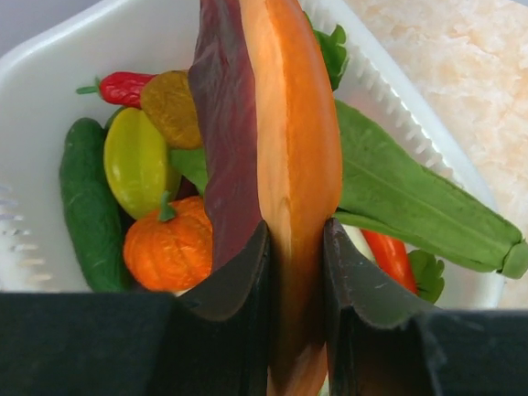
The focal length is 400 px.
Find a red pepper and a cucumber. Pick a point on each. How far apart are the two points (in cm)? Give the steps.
Red pepper: pixel (121, 87), depth ≈ 32.7 cm
Cucumber: pixel (91, 213), depth ≈ 29.9 cm
Offset in the image plane ≈ 10.3 cm
Depth offset = 32.7 - 29.9 = 2.8 cm
Straight-line distance = √(offset in the image plane² + depth offset²) = √(10.3² + 2.8²) = 10.7 cm
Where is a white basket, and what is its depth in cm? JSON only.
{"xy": [134, 34], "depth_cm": 31.5}
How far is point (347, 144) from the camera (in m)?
0.253
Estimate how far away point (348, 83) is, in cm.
30.5
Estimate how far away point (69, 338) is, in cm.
3.2
